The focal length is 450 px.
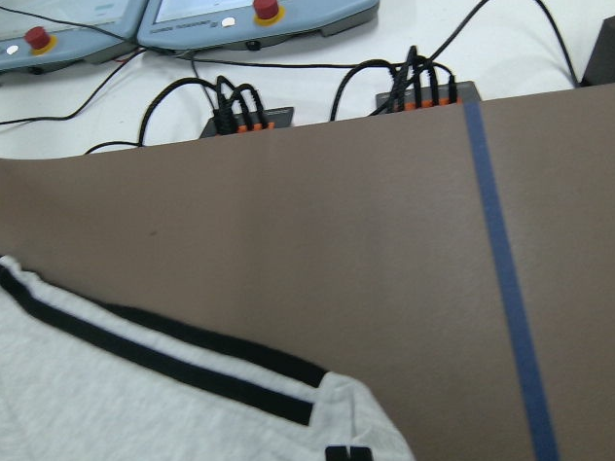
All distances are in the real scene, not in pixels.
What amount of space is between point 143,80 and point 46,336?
1.234 ft

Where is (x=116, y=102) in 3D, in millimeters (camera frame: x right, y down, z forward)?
(-234, -157, 552)

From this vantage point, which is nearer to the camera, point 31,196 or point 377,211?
point 377,211

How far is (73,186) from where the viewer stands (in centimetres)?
34.9

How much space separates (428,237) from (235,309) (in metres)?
0.123

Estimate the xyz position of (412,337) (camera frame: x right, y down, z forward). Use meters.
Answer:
(0.056, 0.058, 0.241)

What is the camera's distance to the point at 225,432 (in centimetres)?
21.7

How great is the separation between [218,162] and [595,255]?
0.807ft

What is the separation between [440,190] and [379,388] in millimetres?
126

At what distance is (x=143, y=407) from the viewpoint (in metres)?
0.239

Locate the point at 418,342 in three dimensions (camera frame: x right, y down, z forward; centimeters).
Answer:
(5.9, 6.0, 23.9)

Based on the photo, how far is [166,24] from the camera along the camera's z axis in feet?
1.811

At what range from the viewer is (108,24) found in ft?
1.897

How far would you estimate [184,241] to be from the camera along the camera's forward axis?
0.303 m

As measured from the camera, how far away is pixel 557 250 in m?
0.247

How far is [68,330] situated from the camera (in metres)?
0.284

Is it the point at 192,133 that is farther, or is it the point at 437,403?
the point at 192,133

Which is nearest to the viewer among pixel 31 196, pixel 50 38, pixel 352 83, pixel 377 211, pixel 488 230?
pixel 488 230

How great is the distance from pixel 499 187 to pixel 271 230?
144 mm

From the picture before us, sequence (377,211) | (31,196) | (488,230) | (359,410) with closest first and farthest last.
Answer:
(359,410) → (488,230) → (377,211) → (31,196)

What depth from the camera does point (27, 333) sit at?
11.49 inches

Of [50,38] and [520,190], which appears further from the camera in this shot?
[50,38]

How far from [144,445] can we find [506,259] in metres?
0.216
